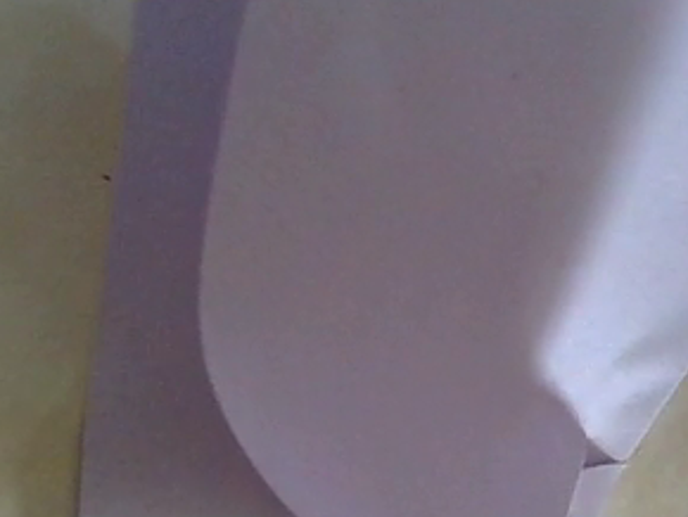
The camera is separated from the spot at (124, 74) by 7.8 cm.
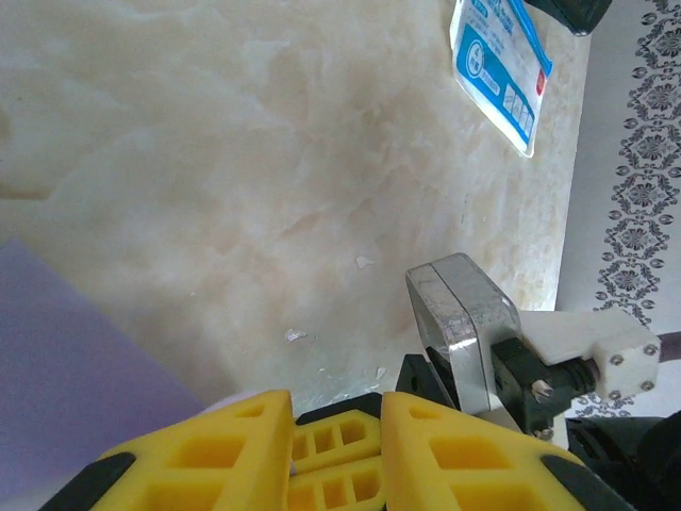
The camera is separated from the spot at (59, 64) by 9.8 cm.
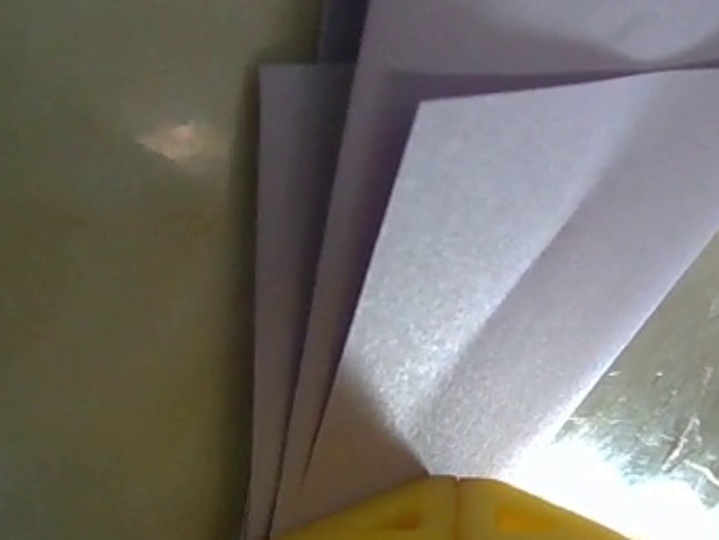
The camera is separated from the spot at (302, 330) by 7.2 cm.
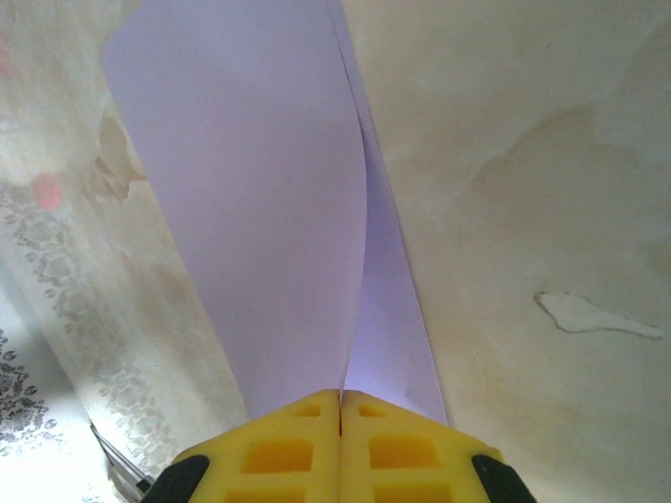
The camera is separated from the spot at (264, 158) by 9.7 cm.
